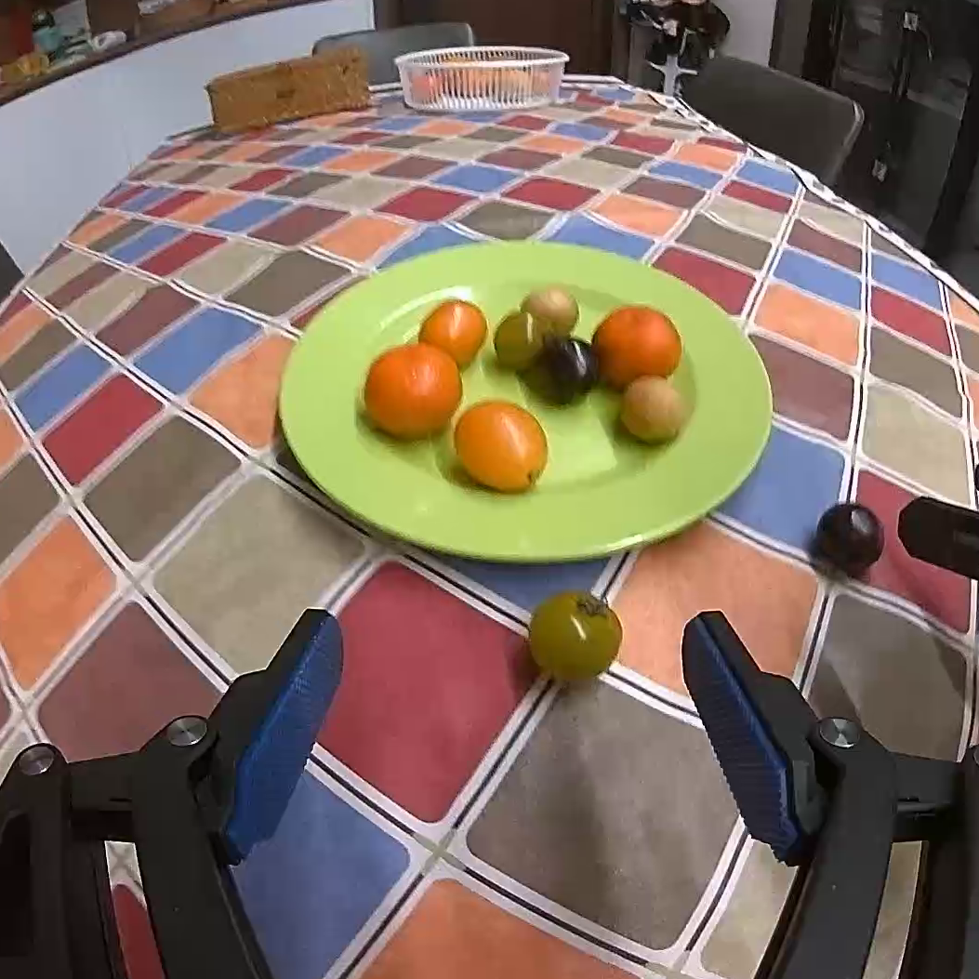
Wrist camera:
Seen from the camera, does reaching the dark plum from its left put the hand between the green tomato near (x=575, y=636) and the dark plum?
Answer:
Yes
If the wrist rolled 180 degrees so the camera is upside down, would the dark plum show up to the left or right of the green tomato near (x=575, y=636)?
Answer:
Left
